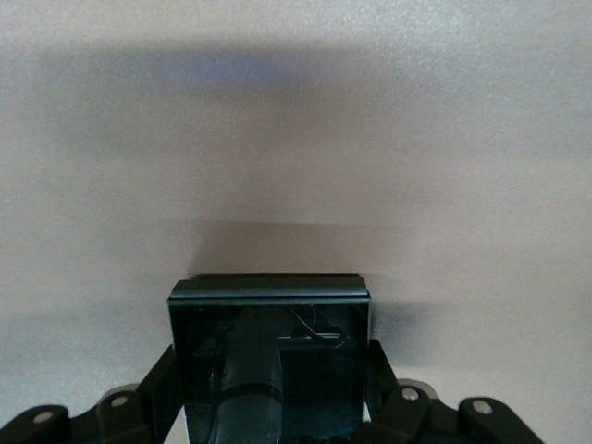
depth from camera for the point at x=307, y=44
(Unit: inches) approximately 4.1 in
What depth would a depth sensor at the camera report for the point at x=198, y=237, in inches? approximately 5.2 in
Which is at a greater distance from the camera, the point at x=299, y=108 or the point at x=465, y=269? the point at x=465, y=269
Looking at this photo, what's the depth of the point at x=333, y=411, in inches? approximately 5.3 in
